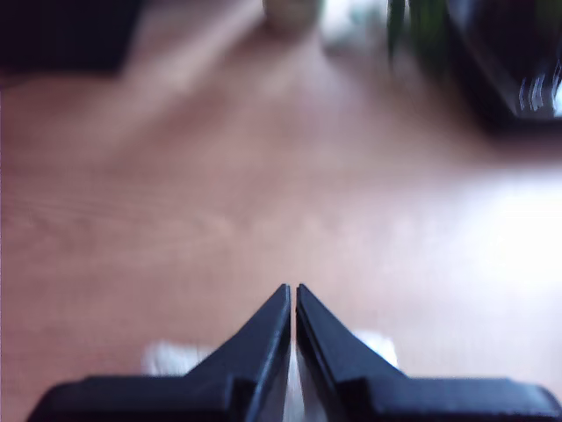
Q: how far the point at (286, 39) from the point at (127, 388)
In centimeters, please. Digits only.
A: 40.7
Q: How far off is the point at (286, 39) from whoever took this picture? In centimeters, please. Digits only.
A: 40.8
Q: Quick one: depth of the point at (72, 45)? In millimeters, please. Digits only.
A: 373
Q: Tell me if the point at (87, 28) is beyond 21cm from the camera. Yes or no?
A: yes
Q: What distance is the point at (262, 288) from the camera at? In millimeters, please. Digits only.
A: 264
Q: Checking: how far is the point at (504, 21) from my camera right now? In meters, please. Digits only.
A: 0.340
